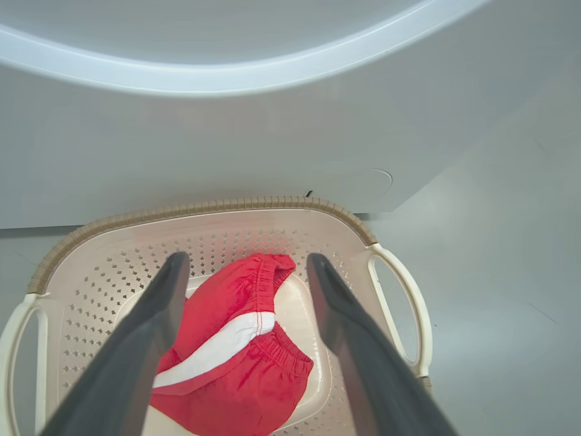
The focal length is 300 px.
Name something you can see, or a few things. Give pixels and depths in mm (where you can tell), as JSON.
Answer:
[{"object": "cream basket", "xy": [206, 208], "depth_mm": 237}, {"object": "white band", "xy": [223, 346]}]

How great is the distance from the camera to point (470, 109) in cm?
27.0

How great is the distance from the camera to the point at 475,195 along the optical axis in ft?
1.701

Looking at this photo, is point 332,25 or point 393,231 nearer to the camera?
point 332,25

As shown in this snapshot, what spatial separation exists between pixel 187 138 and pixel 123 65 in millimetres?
70

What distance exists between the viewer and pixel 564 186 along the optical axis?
60.0 centimetres

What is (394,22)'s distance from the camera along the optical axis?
7.00 inches

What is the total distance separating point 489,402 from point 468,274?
0.509ft

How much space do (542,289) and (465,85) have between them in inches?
14.91

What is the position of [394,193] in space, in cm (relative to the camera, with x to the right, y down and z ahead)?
(13.2, -3.1, 40.3)

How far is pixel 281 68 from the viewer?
0.191 meters

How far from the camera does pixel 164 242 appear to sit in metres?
0.259

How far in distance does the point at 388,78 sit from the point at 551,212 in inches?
20.19

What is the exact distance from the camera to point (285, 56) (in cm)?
18.8

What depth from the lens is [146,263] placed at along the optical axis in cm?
26.9

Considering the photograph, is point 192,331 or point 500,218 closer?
point 192,331

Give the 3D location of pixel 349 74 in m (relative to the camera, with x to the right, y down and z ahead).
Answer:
(0.039, -0.096, 0.205)

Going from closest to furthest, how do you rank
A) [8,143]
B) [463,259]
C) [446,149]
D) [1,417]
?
[1,417], [8,143], [446,149], [463,259]
